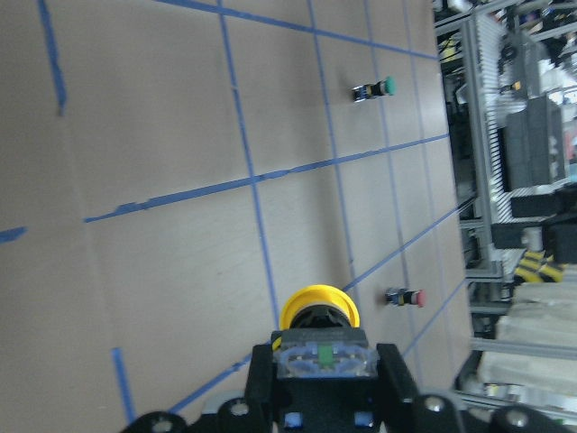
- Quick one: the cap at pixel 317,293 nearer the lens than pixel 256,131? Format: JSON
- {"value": true}
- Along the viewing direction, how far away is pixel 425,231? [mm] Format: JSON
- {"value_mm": 1148}
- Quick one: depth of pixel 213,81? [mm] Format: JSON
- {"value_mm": 565}
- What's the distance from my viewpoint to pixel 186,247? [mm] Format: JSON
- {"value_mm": 511}
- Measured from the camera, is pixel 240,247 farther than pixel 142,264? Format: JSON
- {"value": true}
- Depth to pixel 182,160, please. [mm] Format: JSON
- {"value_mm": 515}
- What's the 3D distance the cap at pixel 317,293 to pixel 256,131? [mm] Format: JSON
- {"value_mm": 467}
